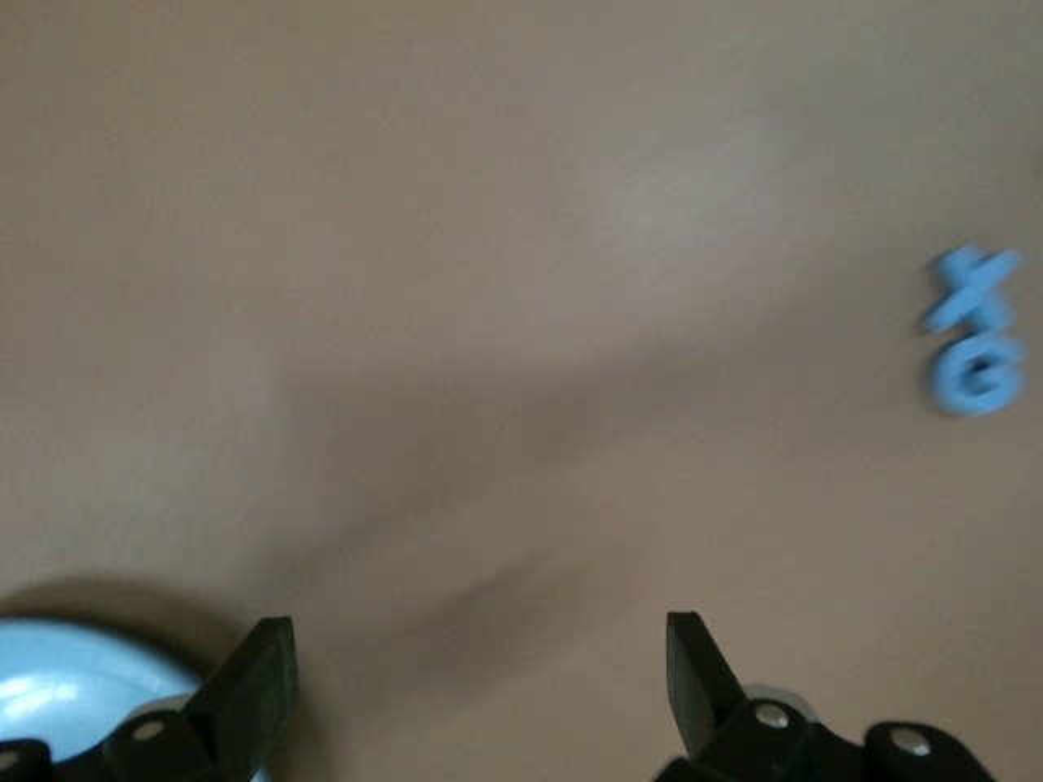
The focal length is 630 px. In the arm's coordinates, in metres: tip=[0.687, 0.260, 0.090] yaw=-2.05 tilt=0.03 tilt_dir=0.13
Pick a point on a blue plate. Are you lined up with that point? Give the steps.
Blue plate: at (48, 676)
Spot straight below the gripper: (500, 520)
Offset right in the picture ≈ -0.185 m
Offset up in the picture ≈ -0.060 m
Picture right, in the arm's axes = (cos(yaw), sin(yaw)) = (cos(-2.05), sin(-2.05)) = (-0.461, -0.887)
Picture up, in the arm's axes = (-sin(yaw), cos(yaw)) = (0.887, -0.461)
Move = offset right · picture right + offset up · picture up = -0.185 · (-0.461, -0.887) + (-0.060) · (0.887, -0.461) = (0.032, 0.192) m
Goal = tip + move = (0.687, 0.260) + (0.032, 0.192) = (0.719, 0.452) m
Length of the move = √(0.032² + 0.192²) = 0.195 m
Lined up (within 0.02 m)? 0.195 ≥ 0.02, so no
